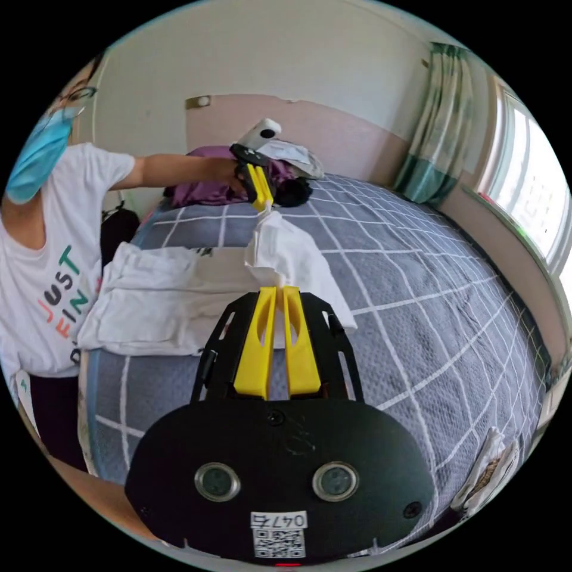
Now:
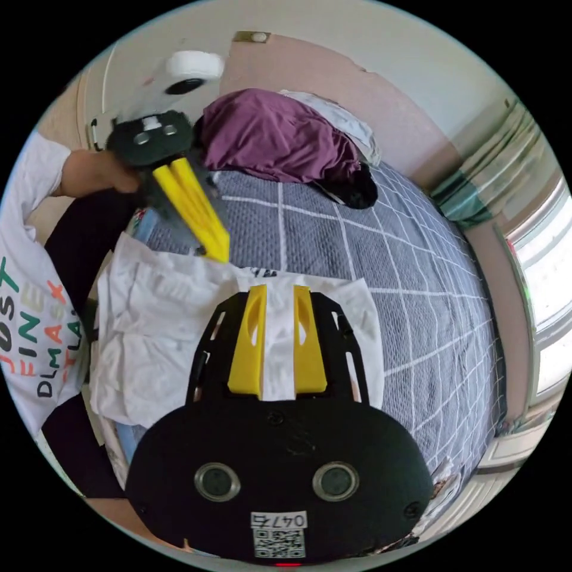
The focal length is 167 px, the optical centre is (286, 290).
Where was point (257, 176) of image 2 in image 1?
[210, 204]
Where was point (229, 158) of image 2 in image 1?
[188, 196]
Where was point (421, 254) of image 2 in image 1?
[372, 225]
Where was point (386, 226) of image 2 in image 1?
[324, 212]
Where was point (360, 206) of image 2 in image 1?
[295, 204]
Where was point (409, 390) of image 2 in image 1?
[377, 337]
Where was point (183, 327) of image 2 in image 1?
[146, 282]
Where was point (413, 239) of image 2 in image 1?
[362, 218]
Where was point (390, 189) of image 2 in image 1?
[337, 190]
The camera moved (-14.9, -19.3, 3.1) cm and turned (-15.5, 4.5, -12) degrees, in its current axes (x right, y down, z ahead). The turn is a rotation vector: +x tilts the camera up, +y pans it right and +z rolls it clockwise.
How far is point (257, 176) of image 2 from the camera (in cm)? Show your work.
In image 1: (210, 204)
Lens distortion: too large to triangulate
Depth by eye ≈ 35.2 cm
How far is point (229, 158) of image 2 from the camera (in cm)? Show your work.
In image 1: (188, 196)
Lens distortion: too large to triangulate
Depth by eye ≈ 29.8 cm
